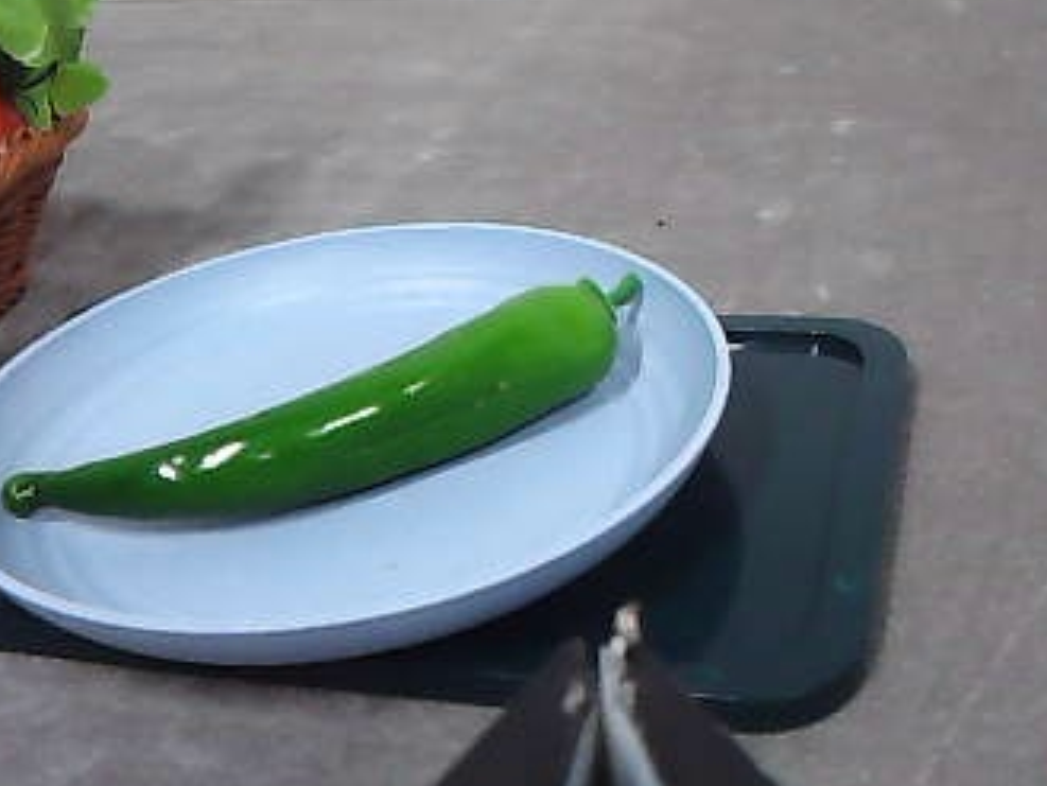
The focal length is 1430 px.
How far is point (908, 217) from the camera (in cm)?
48.6
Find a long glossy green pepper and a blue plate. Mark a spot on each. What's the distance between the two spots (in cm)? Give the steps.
Long glossy green pepper: pixel (338, 418), depth ≈ 35.2 cm
Blue plate: pixel (167, 552), depth ≈ 34.9 cm
Gap across the image ≈ 5.2 cm
Depth gap = 35.2 - 34.9 = 0.3 cm
Distance = √(gap across the image² + depth gap²) = √(5.2² + 0.3²) = 5.2 cm
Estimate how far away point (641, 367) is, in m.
0.393
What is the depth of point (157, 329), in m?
0.420
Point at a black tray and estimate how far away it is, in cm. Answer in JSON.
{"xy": [816, 507], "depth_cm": 35.0}
